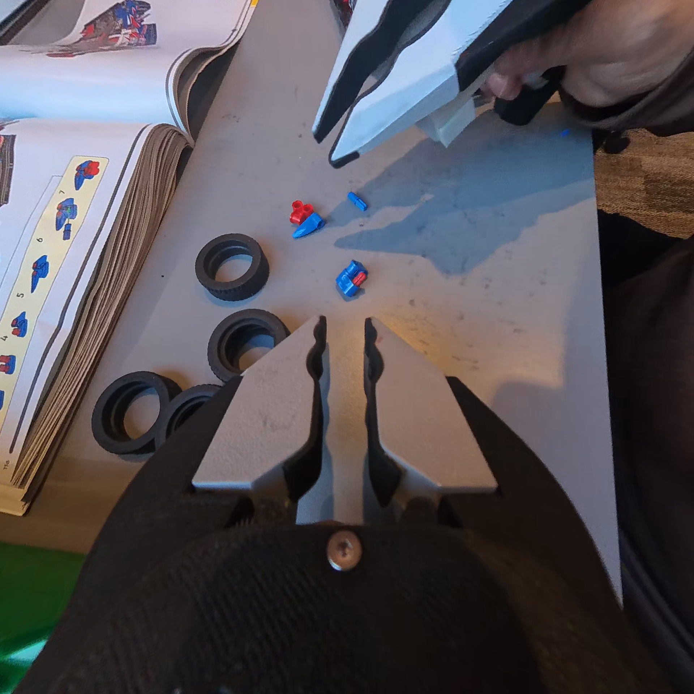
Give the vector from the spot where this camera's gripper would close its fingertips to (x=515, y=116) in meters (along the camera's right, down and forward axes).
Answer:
(0.114, -0.141, 0.044)

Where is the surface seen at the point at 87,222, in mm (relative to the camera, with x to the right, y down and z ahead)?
(-158, -76, 177)

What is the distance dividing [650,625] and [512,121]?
306 millimetres

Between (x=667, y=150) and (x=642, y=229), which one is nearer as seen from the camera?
(x=642, y=229)

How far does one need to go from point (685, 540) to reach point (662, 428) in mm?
47

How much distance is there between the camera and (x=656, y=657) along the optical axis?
155 millimetres

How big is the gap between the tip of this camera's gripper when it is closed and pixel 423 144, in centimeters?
16.1

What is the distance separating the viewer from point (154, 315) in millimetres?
185

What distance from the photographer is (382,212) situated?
0.20m

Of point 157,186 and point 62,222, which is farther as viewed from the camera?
point 157,186

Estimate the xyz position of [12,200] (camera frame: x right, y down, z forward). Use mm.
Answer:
(-214, -94, 186)

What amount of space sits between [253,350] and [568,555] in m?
0.16

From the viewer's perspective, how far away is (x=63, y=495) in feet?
0.50

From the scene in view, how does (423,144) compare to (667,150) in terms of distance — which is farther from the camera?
(667,150)

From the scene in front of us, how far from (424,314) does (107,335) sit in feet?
0.65

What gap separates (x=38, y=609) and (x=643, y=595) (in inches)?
10.04

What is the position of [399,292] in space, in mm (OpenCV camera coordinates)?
(32, -33, 177)

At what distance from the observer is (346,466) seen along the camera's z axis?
0.479 feet

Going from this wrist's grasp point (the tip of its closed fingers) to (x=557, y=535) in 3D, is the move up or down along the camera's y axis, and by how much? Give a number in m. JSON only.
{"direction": "down", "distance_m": 0.051}

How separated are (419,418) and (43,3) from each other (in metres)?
0.63

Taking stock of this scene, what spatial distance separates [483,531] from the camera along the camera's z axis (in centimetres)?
5.6

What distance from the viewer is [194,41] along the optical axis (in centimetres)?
28.7

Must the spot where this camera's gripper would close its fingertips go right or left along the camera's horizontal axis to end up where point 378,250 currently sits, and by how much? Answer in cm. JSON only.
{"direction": "right", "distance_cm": 2.1}

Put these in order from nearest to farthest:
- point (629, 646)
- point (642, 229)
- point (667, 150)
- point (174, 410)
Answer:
point (629, 646) → point (174, 410) → point (642, 229) → point (667, 150)

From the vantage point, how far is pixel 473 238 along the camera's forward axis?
0.609ft

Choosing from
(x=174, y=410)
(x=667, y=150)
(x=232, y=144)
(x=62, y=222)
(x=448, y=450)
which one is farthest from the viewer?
(x=667, y=150)

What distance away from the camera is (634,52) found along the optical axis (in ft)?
0.45
